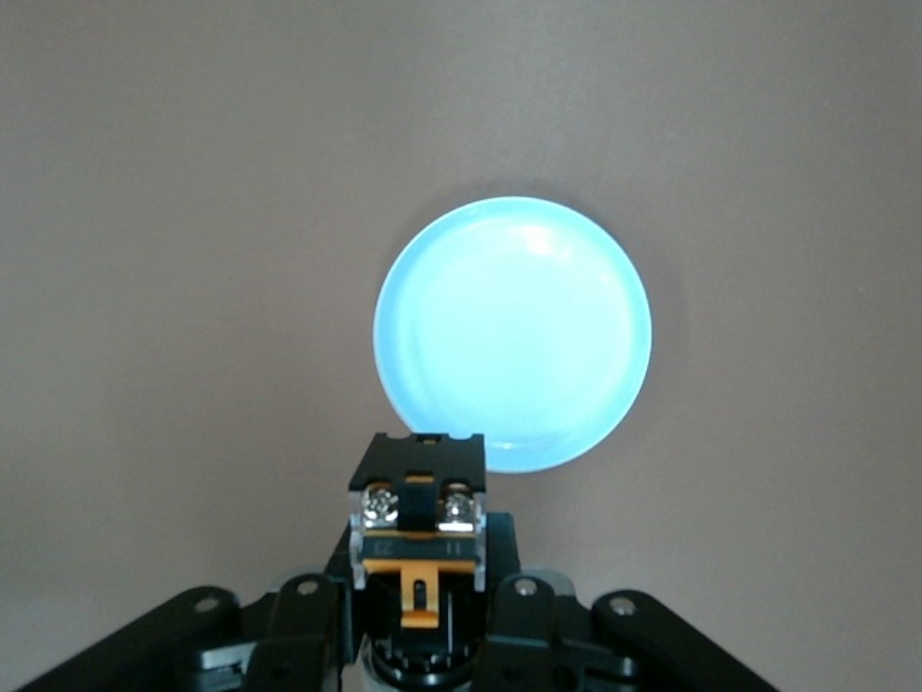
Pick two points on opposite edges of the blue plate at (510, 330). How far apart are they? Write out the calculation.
Physical size ≈ 18.8 cm
Opposite edges: (390, 268), (637, 394)
Size in pixels = sqrt((637 - 390)^2 + (394 - 268)^2) = 277 px
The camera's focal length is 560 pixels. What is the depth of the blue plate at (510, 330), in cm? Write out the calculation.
Distance = focal length * physical size / size in pixels = 560 * 18.8 / 277 = 38.0 cm
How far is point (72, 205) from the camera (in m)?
0.408
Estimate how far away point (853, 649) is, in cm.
40.4
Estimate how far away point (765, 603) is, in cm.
40.5
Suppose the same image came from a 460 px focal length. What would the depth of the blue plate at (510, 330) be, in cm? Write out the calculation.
Distance = focal length * physical size / size in pixels = 460 * 18.8 / 277 = 31.2 cm
